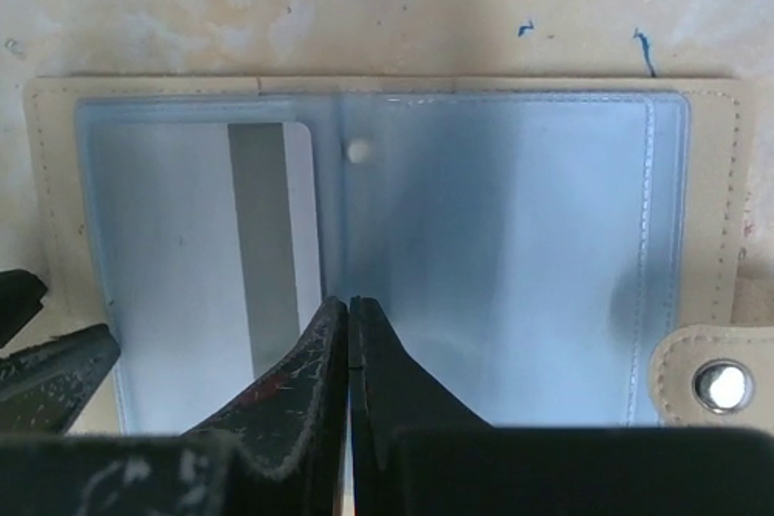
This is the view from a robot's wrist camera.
> One statement says the beige card holder near (745, 332) is right of the image centre; another says it is left. Which should be accepted, the first or the second?
the first
> Suppose the right side of the image were blacked out. Would the part of the beige wallet-style holder near (248, 196) be hidden?
no
> To centre the beige wallet-style holder near (248, 196) by trimming the frame, which side should I trim, right or left?
right
